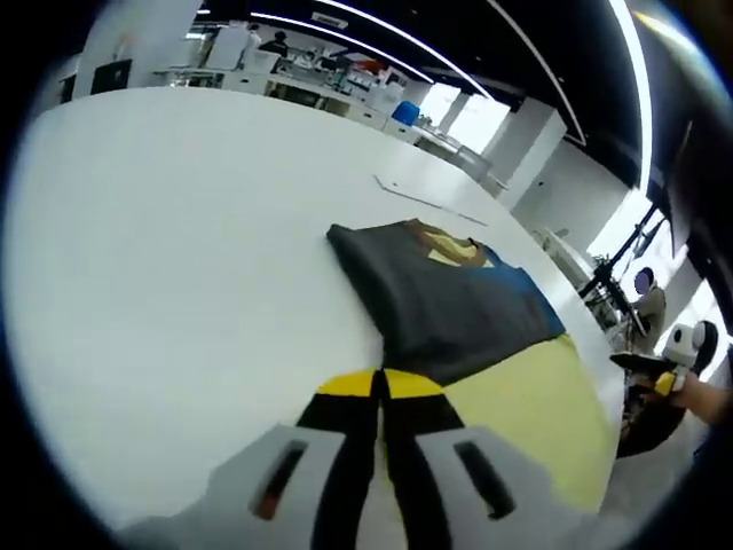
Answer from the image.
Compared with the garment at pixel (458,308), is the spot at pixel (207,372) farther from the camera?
No.
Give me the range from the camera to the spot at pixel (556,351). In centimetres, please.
Approximately 25.1 cm.
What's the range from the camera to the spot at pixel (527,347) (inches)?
Approximately 8.7 in.
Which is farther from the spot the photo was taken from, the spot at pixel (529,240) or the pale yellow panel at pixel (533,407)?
The spot at pixel (529,240).
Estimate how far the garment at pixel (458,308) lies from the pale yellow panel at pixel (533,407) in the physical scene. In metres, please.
Approximately 0.124 m.
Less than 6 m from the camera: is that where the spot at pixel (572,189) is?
Yes.
